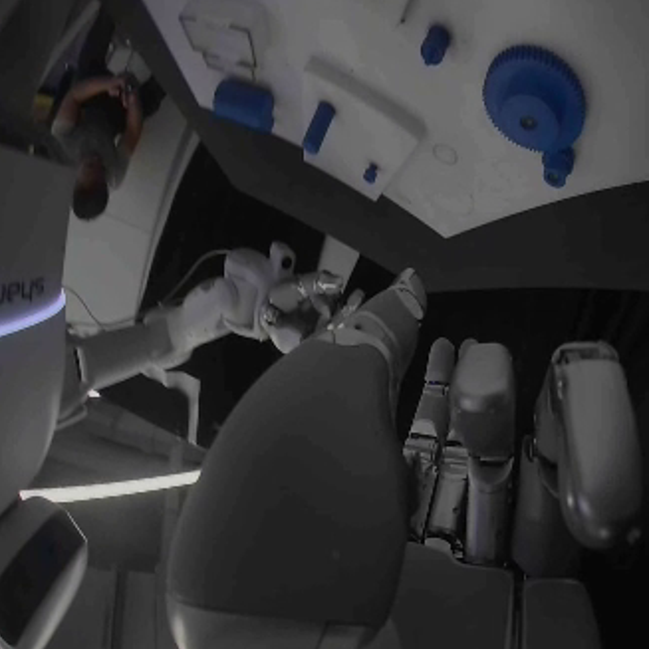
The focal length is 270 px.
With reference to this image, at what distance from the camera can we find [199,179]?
156.0 cm

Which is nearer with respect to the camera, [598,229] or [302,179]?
[598,229]

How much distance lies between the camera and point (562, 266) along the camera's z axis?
9.73 inches

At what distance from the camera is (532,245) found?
258 millimetres

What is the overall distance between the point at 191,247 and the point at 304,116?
4.454 feet

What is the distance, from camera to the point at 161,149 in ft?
4.527

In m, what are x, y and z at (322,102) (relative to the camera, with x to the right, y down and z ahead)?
(-0.007, -0.158, 0.218)

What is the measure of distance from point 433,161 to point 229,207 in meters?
1.389

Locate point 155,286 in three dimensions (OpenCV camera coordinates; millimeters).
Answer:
(-1011, -209, 1496)

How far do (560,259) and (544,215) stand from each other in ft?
0.247

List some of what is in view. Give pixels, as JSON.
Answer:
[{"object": "gear", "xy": [532, 100]}]

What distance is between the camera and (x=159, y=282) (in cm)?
147.1

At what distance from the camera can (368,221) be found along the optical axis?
0.514 metres

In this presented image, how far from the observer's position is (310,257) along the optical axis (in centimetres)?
145.1

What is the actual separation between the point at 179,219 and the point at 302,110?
1.581 metres

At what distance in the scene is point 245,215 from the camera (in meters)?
1.443

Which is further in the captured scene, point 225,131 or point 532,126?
point 225,131

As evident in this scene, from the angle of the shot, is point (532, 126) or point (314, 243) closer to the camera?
point (532, 126)
